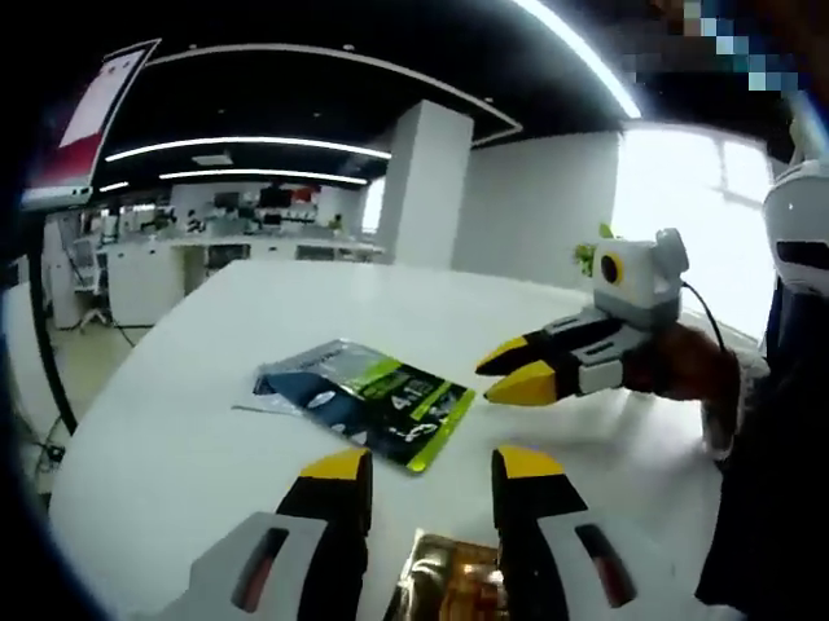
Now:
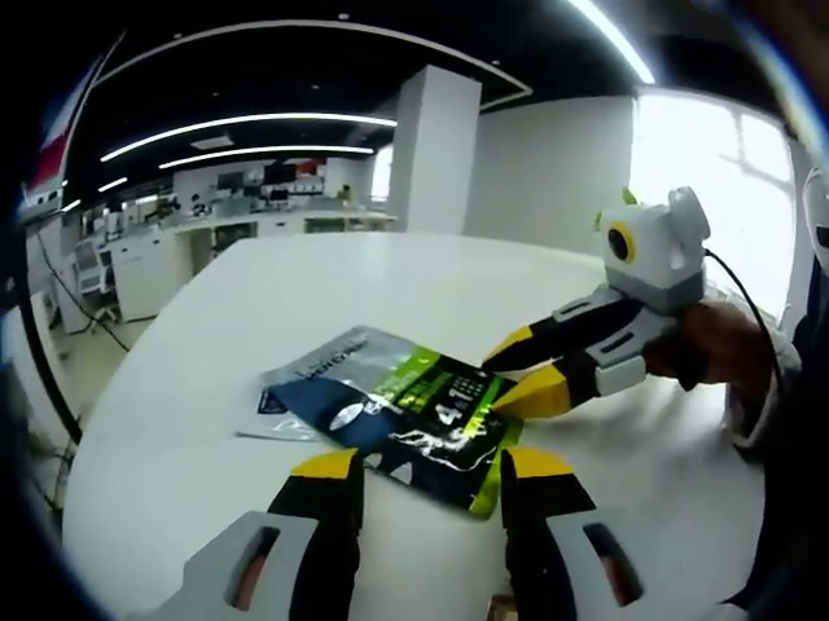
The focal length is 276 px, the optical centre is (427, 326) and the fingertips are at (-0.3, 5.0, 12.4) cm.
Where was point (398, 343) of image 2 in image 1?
[369, 353]
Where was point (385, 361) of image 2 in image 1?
[358, 365]
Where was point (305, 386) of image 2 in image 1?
[292, 376]
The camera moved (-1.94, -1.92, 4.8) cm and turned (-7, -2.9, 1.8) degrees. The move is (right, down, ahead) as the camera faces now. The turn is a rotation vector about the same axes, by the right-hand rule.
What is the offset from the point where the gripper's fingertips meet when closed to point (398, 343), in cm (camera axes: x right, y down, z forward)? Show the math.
In image 1: (369, 353)
Lens distortion: small
With the camera's turn undone = (369, 353) rotated by (7, 2.9, -1.8) degrees = (384, 321)
Shift in y = 321 − 343 = -22 px
Pixels from centre = 321 − 326 = -5 px
Depth = (focal length × move down − pixels from centre × move ahead) ÷ shift = (276 × (-1.92) − (-5) × 4.8) ÷ (-22) = (-529.92 − (-24)) ÷ (-22) = -505.92 ÷ (-22) = 23.0 cm
Right of the camera = (x − centre x) × depth ÷ focal length = (398 − 427) × 23.0 ÷ 276 = -2.4 cm
Down from the camera = (y − centre y) × depth ÷ focal length = (343 − 326) × 23.0 ÷ 276 = 1.4 cm
Offset = (right, down, depth) − fingertips = (-2.4, 1.4, 23.0) − (-0.3, 5.0, 12.4) = (-2.1, -3.6, 10.6) cm
Between the fingers? no
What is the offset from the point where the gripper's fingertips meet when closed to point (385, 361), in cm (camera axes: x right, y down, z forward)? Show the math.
In image 1: (358, 365)
Lens distortion: small
With the camera's turn undone = (358, 365) rotated by (7, 2.9, -1.8) degrees = (374, 333)
Shift in y = 333 − 361 = -28 px
Pixels from centre = 333 − 326 = 7 px
Depth = (focal length × move down − pixels from centre × move ahead) ÷ shift = (276 × (-1.92) − 7 × 4.8) ÷ (-28) = (-529.92 − 33.6) ÷ (-28) = -563.52 ÷ (-28) = 20.1 cm
Right of the camera = (x − centre x) × depth ÷ focal length = (385 − 427) × 20.1 ÷ 276 = -3.1 cm
Down from the camera = (y − centre y) × depth ÷ focal length = (361 − 326) × 20.1 ÷ 276 = 2.5 cm
Offset = (right, down, depth) − fingertips = (-3.1, 2.5, 20.1) − (-0.3, 5.0, 12.4) = (-2.8, -2.5, 7.7) cm
Between the fingers? no
